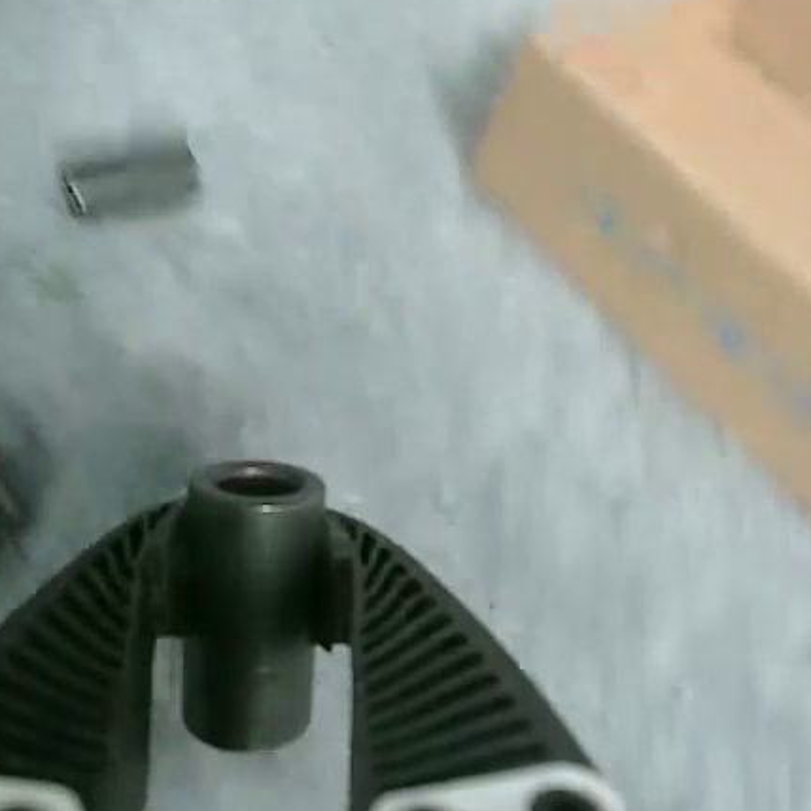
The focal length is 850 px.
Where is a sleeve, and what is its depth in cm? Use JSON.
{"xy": [250, 643], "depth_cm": 11.0}
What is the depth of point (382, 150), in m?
0.27
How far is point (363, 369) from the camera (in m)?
0.22
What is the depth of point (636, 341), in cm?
24.5
